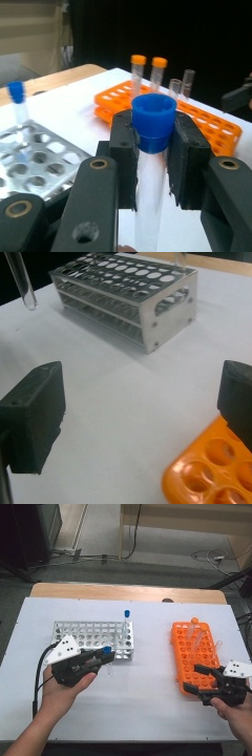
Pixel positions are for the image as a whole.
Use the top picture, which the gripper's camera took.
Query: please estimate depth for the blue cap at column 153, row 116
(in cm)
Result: About 9.0 cm
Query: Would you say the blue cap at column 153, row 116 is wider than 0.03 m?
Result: Nope
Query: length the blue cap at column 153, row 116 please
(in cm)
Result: About 2.7 cm
